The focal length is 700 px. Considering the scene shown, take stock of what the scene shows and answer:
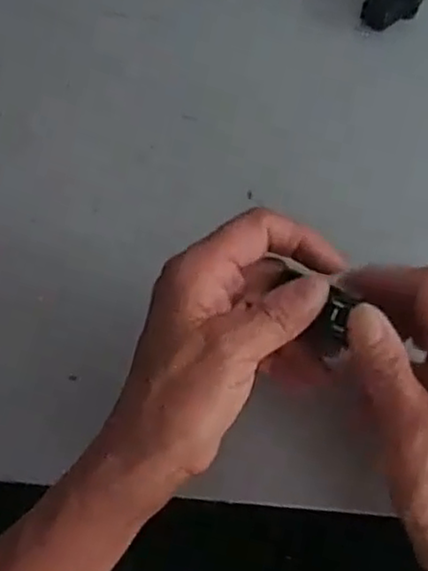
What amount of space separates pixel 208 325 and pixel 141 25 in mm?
231

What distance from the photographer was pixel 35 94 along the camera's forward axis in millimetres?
418

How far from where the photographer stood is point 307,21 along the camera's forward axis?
0.42m

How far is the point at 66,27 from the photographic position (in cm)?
43.0

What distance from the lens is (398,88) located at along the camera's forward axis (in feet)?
1.39

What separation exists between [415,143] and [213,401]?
0.24 meters

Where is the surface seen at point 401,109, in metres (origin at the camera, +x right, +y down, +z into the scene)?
(0.116, -0.107, 0.424)

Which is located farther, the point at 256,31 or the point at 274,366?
the point at 256,31

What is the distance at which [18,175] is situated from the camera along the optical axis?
0.41m

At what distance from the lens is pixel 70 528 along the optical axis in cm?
27.5

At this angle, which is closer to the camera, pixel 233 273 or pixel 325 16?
pixel 233 273

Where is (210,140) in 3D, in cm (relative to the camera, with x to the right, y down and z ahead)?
(-0.1, -8.5, 42.3)

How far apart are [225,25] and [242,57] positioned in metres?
0.02

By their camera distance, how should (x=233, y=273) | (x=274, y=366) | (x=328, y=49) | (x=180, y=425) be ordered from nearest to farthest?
1. (x=180, y=425)
2. (x=233, y=273)
3. (x=274, y=366)
4. (x=328, y=49)

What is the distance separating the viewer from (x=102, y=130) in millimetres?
414

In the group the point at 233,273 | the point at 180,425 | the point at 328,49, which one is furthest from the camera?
the point at 328,49

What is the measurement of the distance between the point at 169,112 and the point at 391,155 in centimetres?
13.7

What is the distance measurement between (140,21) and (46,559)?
1.005 ft

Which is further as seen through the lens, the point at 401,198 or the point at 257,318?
the point at 401,198

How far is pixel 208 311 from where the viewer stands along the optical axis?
0.28 m

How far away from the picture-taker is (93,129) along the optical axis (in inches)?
16.29

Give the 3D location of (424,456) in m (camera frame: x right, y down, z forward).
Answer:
(0.084, 0.069, 0.268)

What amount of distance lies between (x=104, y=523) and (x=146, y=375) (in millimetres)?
62
